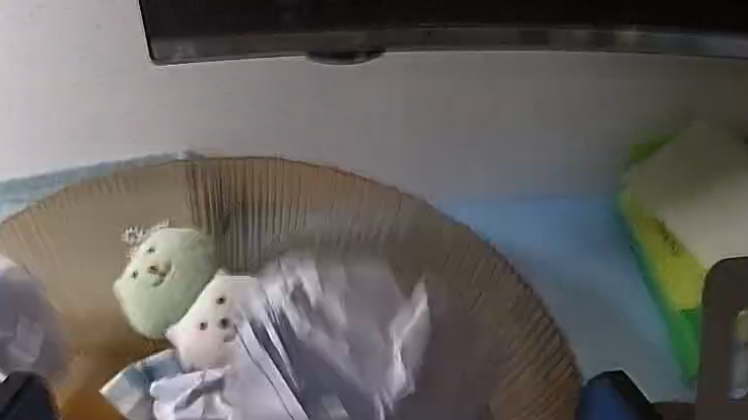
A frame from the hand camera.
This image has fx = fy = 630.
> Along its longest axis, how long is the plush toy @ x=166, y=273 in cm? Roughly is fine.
About 5 centimeters.
